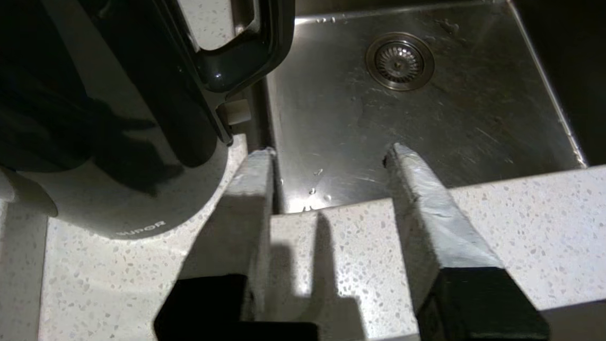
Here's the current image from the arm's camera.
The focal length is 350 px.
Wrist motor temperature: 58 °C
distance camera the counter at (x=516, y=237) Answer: 27.3 cm
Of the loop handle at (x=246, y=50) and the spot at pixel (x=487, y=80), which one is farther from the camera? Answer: the spot at pixel (x=487, y=80)
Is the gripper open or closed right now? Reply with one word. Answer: Open
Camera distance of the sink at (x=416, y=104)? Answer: 55.5 cm
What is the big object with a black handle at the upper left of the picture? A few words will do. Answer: An electric kettle
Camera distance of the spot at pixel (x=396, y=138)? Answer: 53.4 cm
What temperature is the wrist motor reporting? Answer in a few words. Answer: 58 °C
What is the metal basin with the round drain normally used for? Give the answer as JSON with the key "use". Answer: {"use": "washing dishes and draining water"}
